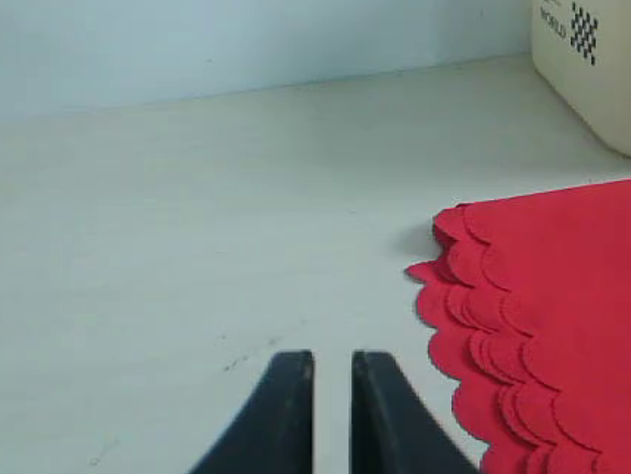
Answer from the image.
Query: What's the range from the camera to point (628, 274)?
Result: about 15.7 in
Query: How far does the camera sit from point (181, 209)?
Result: about 20.7 in
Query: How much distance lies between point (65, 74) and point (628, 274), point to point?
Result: about 20.1 in
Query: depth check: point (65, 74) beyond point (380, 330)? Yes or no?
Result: yes
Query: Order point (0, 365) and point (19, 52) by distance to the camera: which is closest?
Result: point (0, 365)
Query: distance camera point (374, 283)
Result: about 16.9 in
